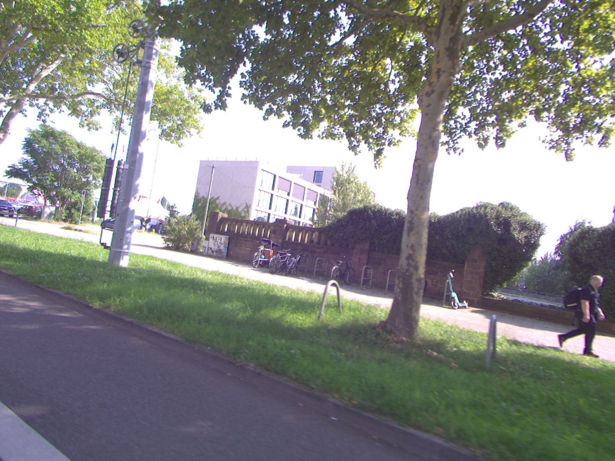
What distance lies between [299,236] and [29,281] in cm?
1277

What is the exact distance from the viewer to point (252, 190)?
6334 centimetres

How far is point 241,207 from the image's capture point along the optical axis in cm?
6436

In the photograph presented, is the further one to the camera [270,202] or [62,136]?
[270,202]

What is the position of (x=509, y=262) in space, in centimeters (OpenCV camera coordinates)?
(743, 114, 1363)

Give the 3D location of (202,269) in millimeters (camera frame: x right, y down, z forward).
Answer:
(-3326, 1192, 12155)

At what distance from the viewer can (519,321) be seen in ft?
36.9

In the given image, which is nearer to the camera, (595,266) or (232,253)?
(595,266)

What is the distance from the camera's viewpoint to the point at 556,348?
7.53 m

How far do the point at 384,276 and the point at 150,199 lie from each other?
57.1 metres

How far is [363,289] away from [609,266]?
7949mm

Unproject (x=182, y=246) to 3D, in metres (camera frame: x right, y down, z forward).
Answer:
(-7.29, 0.91, 22.44)

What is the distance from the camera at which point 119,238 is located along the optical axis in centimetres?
1076

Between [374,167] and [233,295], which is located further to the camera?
[374,167]

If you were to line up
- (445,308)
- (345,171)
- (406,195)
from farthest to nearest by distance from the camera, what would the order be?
(345,171) → (445,308) → (406,195)

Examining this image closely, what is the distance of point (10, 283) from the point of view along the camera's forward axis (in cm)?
688

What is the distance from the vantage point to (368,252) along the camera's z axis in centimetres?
1631

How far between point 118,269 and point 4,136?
15.4 metres

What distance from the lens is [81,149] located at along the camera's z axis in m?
39.2

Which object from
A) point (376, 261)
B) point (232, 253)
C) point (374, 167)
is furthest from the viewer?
point (232, 253)

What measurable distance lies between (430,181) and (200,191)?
68073 mm

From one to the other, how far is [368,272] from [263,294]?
9165 millimetres

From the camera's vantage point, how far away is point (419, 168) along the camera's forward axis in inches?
238
